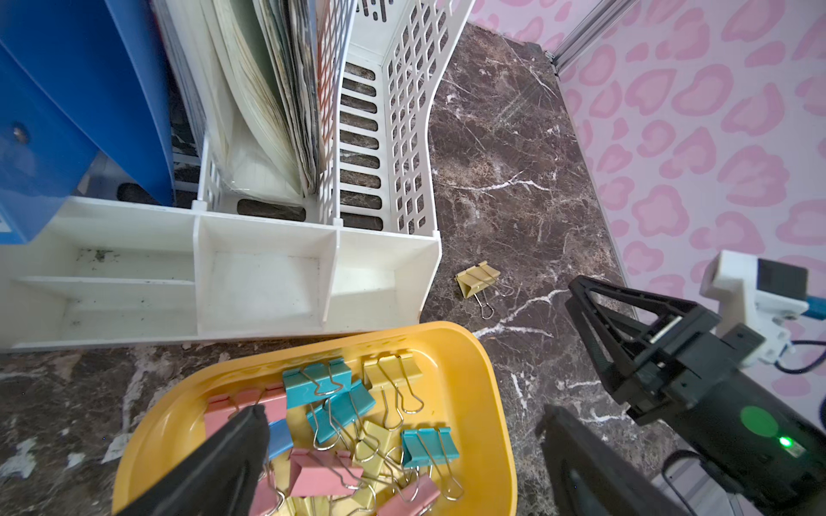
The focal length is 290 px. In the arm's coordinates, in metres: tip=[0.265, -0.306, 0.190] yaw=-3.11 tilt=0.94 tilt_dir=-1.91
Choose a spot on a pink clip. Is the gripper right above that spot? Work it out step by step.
Pink clip: pixel (325, 479)
Where the gripper would land: (313, 399)
Offset right in the picture ≈ 0.011 m
Offset up in the picture ≈ -0.047 m
Picture right, in the arm's axes = (cos(yaw), sin(yaw)) = (cos(-3.11), sin(-3.11)) = (-1.000, -0.032)
Picture up, in the arm's axes = (-sin(yaw), cos(yaw)) = (0.032, -1.000)
Move = offset right × picture right + offset up × picture up = 0.011 × (-1.000, -0.032) + (-0.047) × (0.032, -1.000) = (-0.013, 0.047) m
New position = tip + move = (0.265, -0.306) + (-0.013, 0.047) = (0.252, -0.259) m
Length of the move = √((-0.013)² + 0.047²) = 0.049 m
Lined up (within 0.02 m)? 0.049 ≥ 0.02, so no
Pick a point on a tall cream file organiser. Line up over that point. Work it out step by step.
Tall cream file organiser: pixel (311, 284)
Where the gripper would land: (313, 399)
Offset right in the picture ≈ -0.013 m
Offset up in the picture ≈ 0.082 m
Picture right, in the arm's axes = (cos(yaw), sin(yaw)) = (cos(-3.11), sin(-3.11)) = (-1.000, -0.032)
Picture up, in the arm's axes = (-sin(yaw), cos(yaw)) = (0.032, -1.000)
Move = offset right × picture right + offset up × picture up = -0.013 × (-1.000, -0.032) + 0.082 × (0.032, -1.000) = (0.016, -0.082) m
New position = tip + move = (0.265, -0.306) + (0.016, -0.082) = (0.281, -0.388) m
Length of the move = √(0.016² + (-0.082)²) = 0.084 m
Lined up already (within 0.02 m)? 0.084 ≥ 0.02, so no
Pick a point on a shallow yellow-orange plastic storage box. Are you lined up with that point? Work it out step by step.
Shallow yellow-orange plastic storage box: pixel (457, 389)
Where the gripper would land: (313, 399)
Offset right in the picture ≈ 0.135 m
Offset up in the picture ≈ 0.005 m
Picture right, in the arm's axes = (cos(yaw), sin(yaw)) = (cos(-3.11), sin(-3.11)) = (-1.000, -0.032)
Picture up, in the arm's axes = (-sin(yaw), cos(yaw)) = (0.032, -1.000)
Move = offset right × picture right + offset up × picture up = 0.135 × (-1.000, -0.032) + 0.005 × (0.032, -1.000) = (-0.135, -0.009) m
New position = tip + move = (0.265, -0.306) + (-0.135, -0.009) = (0.130, -0.315) m
Length of the move = √((-0.135)² + (-0.009)²) = 0.135 m
Lined up (within 0.02 m)? 0.135 ≥ 0.02, so no
